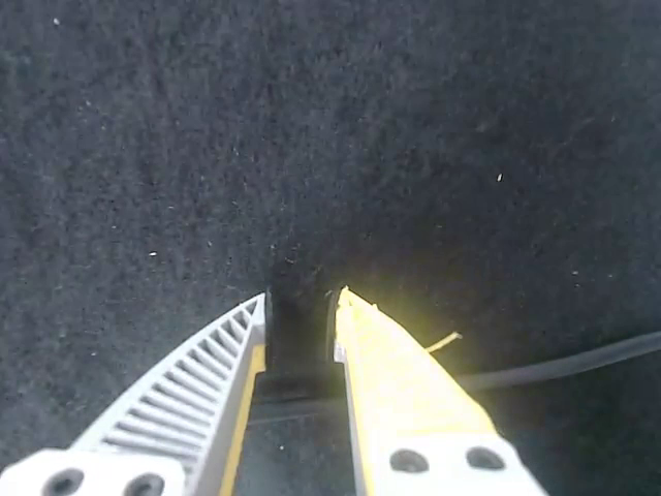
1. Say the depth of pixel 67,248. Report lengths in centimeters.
12.2cm
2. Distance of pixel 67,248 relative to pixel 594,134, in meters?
0.136m
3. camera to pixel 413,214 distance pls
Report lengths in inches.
4.7in
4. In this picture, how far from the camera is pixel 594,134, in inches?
4.6in
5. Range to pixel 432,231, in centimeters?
12.0cm
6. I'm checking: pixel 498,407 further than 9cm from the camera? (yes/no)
Yes
